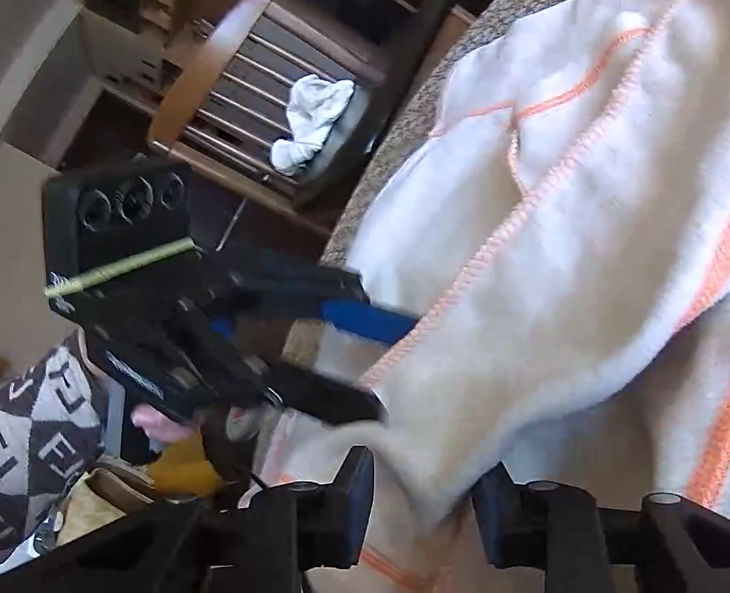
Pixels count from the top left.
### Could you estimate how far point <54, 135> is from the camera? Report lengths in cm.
Around 457.8 centimeters.

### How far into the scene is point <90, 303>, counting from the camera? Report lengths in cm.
Around 25.4 centimeters.

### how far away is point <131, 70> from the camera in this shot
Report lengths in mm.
Around 4509 millimeters.

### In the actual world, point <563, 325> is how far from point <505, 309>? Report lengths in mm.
Around 26 millimeters.

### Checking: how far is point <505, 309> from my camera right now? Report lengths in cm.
Around 17.8 centimeters.

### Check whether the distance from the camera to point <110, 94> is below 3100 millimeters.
No.

